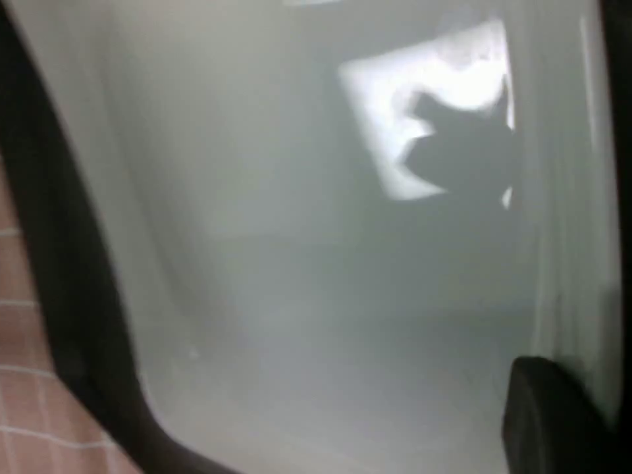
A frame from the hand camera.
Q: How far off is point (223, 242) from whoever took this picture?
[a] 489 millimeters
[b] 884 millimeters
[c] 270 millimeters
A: c
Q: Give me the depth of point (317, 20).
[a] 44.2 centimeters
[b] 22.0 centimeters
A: b
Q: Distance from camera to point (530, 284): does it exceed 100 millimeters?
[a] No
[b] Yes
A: b
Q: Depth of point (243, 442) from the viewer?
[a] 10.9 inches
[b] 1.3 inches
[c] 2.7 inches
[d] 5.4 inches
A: a
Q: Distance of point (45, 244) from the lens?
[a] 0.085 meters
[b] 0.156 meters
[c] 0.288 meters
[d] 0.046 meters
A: c
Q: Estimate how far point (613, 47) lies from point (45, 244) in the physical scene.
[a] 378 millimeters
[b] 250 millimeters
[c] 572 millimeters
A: b
